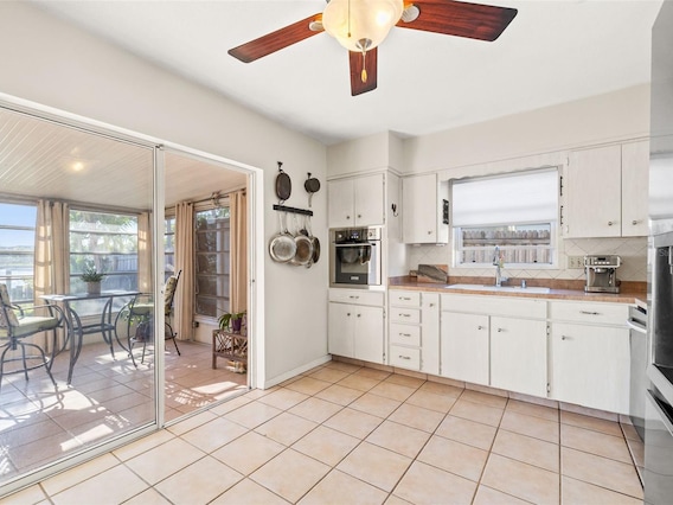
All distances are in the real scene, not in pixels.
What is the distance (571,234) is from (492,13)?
7.53 ft

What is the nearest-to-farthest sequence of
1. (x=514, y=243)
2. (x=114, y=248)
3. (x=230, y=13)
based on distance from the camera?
(x=230, y=13)
(x=114, y=248)
(x=514, y=243)

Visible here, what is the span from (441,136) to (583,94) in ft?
3.95

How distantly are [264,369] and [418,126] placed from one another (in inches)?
112

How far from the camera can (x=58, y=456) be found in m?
1.89

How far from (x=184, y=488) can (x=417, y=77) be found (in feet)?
10.0

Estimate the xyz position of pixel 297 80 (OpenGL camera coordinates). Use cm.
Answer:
(-30, 130, -253)

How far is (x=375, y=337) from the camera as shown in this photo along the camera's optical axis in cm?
365

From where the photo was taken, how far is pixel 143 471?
1.90 meters

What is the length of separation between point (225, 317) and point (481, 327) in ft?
8.80

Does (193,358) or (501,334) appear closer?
(501,334)

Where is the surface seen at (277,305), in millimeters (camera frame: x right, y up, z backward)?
(-589, -525, -3319)

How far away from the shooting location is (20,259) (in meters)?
1.76

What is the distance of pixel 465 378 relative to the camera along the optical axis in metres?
3.16

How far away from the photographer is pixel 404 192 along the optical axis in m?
3.86

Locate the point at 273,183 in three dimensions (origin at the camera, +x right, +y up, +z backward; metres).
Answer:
(-0.63, 0.68, -3.28)

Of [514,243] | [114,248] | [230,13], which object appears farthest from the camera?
[514,243]

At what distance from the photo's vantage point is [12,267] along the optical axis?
5.70ft

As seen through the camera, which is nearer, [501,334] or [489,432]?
[489,432]

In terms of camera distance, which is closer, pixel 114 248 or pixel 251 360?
pixel 114 248

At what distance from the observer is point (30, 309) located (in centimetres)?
181

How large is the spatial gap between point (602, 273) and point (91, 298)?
3921 millimetres

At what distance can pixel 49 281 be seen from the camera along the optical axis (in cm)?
188
